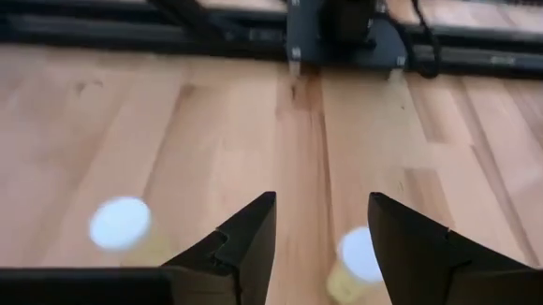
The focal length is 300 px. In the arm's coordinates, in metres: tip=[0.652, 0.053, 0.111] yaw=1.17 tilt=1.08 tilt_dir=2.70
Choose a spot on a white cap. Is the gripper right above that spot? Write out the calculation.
White cap: pixel (122, 219)
Where the gripper would land: (301, 296)
Offset right in the picture ~ -0.095 m
Offset up in the picture ~ 0.017 m
Picture right, in the arm's axes = (cos(yaw), sin(yaw)) = (cos(1.17), sin(1.17)) = (0.390, 0.921)
Picture up, in the arm's axes = (-sin(yaw), cos(yaw)) = (-0.921, 0.390)
Move = offset right * picture right + offset up * picture up = -0.095 * (0.390, 0.921) + 0.017 * (-0.921, 0.390) = (-0.053, -0.081) m
Target = tip + move = (0.652, 0.053) + (-0.053, -0.081) = (0.599, -0.028) m
Distance to move = sqrt((-0.053)**2 + (-0.081)**2) = 0.097 m
Lined up (within 0.02 m)? 0.097 >= 0.02, so no
